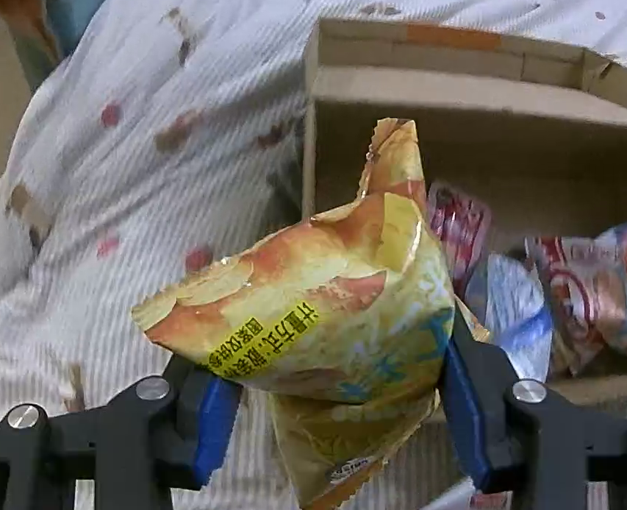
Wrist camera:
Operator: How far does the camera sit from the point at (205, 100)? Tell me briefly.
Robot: Estimated at 408 mm.
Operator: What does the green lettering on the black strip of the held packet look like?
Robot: The lettering is black on a yellow strip, and it looks like Chinese characters.
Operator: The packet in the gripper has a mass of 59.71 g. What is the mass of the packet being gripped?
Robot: 59.71 g
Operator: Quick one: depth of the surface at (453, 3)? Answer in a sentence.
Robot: That's 549 mm.
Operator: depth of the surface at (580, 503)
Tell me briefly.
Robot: About 52 mm from the camera.
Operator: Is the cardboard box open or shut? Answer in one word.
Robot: Open
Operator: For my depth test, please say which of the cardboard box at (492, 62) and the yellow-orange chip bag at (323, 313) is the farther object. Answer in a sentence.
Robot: The cardboard box is deeper.
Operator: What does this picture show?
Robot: A gripper with black and blue jaws holds a shiny yellow-orange packet over a patterned white cloth, beside a cardboard box with more packets in it.
